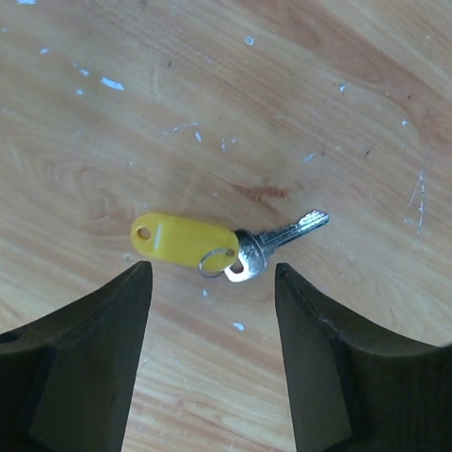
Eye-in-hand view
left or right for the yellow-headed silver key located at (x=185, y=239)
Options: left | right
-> left
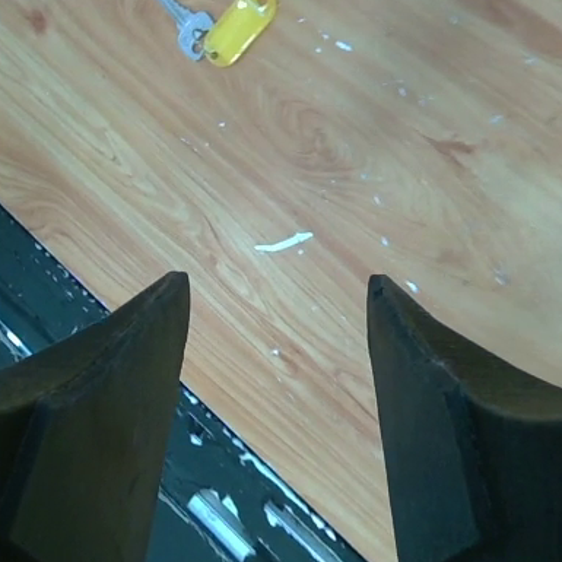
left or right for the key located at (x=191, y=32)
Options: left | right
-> left
